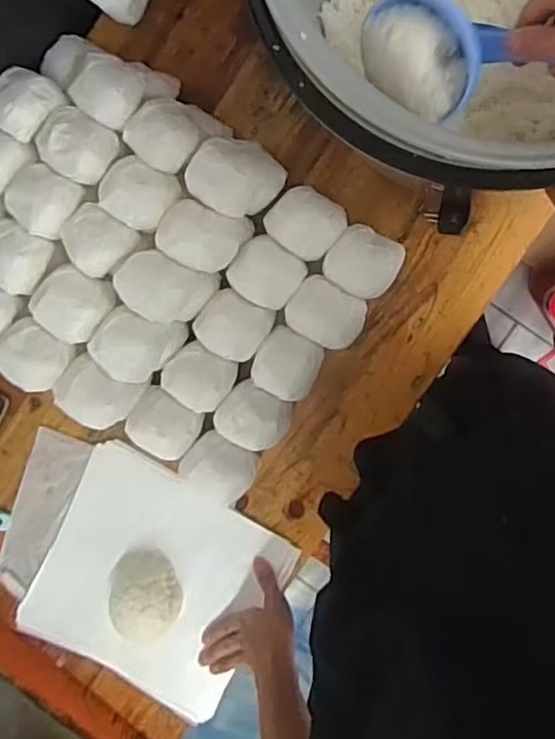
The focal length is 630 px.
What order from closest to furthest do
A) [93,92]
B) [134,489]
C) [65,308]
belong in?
1. [93,92]
2. [65,308]
3. [134,489]

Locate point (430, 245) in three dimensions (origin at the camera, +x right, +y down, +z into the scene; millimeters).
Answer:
(181, -147, 716)

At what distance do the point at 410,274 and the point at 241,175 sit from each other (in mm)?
228

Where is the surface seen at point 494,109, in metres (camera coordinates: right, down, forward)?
(0.201, -0.240, 0.532)

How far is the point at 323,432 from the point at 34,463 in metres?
0.366

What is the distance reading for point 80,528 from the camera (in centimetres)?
88.4

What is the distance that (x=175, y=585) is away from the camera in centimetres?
85.6

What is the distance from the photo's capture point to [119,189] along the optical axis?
70.2cm

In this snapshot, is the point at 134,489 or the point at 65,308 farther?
the point at 134,489

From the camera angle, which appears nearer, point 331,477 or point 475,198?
point 475,198

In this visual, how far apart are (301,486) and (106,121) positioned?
1.566 feet

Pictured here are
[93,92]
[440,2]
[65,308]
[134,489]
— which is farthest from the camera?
[134,489]

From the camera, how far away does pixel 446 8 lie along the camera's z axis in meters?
0.383

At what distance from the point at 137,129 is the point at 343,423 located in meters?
0.412

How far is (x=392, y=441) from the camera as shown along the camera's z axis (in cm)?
63.3

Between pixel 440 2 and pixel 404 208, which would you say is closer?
pixel 440 2

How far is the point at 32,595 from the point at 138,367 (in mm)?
340

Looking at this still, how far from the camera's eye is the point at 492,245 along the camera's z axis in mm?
695

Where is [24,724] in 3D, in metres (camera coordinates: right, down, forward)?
(-0.290, 0.408, 0.930)

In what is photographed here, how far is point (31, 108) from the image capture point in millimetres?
700

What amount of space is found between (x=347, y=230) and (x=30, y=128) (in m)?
0.367

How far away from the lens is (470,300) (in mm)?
718

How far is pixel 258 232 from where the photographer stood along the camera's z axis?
751mm
